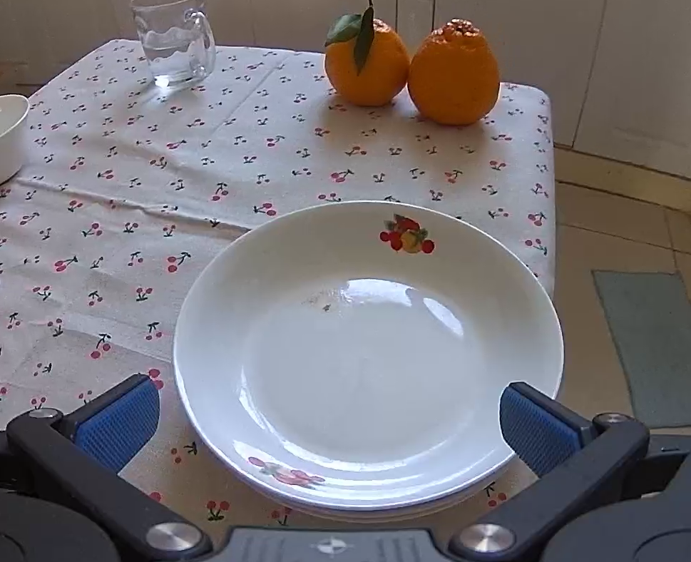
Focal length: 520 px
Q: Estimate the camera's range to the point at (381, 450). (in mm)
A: In this image, the depth of the point at (381, 450) is roughly 244 mm.
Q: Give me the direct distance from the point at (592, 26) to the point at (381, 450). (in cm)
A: A string stretched from the point at (592, 26) to the point at (381, 450) would measure 109.7 cm.
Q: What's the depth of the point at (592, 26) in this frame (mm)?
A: The camera sees the point at (592, 26) at a depth of 973 mm.
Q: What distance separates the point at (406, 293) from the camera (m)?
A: From the lens, the point at (406, 293) is about 0.305 m away.
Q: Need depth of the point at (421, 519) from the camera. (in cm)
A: Seen from the camera, the point at (421, 519) lies at a depth of 22.4 cm.
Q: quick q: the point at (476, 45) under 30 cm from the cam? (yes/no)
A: no
